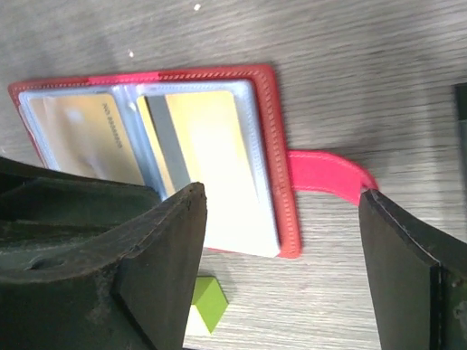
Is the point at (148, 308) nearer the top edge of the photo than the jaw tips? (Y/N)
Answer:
N.
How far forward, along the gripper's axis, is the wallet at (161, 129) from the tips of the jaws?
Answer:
4.9 centimeters.
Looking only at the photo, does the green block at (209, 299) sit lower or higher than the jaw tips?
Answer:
Lower.
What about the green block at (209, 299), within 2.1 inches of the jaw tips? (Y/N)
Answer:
N.
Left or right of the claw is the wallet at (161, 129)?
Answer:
Left.
